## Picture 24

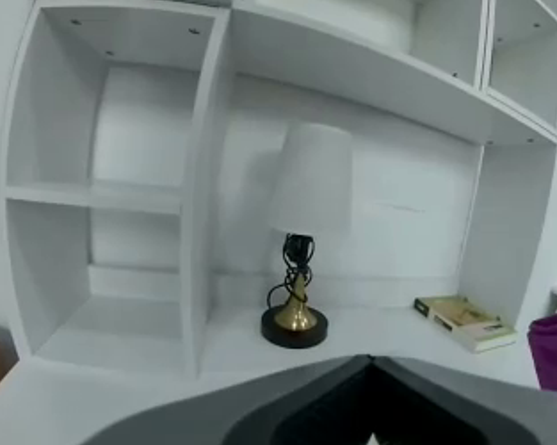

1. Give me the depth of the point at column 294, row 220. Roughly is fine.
~408 millimetres
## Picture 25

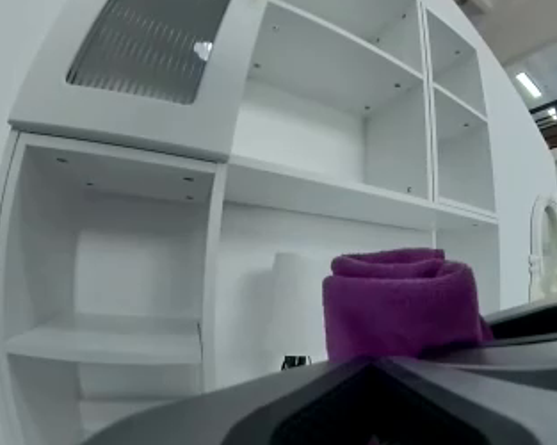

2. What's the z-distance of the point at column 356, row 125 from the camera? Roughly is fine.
~733 millimetres
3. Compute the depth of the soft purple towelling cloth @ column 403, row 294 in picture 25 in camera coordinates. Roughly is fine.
~98 millimetres
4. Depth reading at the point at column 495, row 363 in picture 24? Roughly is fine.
~386 millimetres
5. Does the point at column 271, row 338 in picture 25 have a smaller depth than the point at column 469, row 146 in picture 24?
Yes
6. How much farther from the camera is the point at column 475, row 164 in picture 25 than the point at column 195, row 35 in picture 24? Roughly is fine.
282 millimetres
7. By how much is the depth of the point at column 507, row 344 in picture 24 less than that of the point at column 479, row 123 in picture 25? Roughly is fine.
174 millimetres
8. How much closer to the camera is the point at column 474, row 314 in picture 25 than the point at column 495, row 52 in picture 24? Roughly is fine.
446 millimetres
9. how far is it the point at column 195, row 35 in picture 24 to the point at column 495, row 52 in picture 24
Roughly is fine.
~792 millimetres
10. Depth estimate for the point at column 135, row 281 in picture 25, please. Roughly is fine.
~536 millimetres
